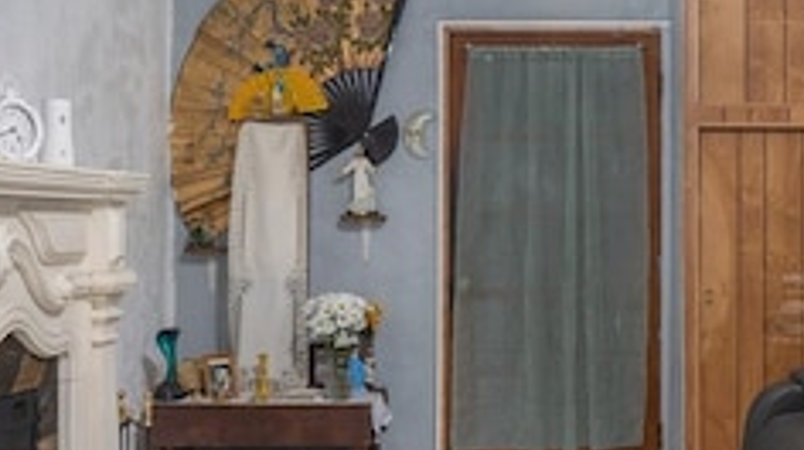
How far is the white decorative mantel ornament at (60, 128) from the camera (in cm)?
350.6
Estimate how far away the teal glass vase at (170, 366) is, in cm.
515.6
